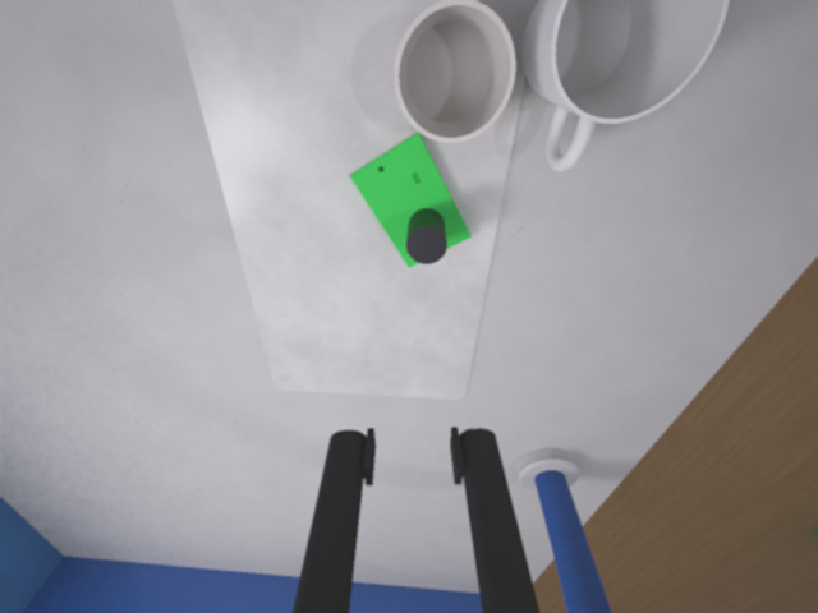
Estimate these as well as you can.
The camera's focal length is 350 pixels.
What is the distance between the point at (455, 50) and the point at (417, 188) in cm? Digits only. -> 10.0
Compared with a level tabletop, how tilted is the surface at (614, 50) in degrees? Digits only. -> 0
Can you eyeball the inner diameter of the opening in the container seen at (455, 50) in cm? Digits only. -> 6.6
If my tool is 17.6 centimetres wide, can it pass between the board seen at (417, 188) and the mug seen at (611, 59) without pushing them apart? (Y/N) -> N
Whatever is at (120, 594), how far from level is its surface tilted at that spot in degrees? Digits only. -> 90
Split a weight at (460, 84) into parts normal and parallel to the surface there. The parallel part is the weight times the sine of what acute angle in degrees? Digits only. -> 0
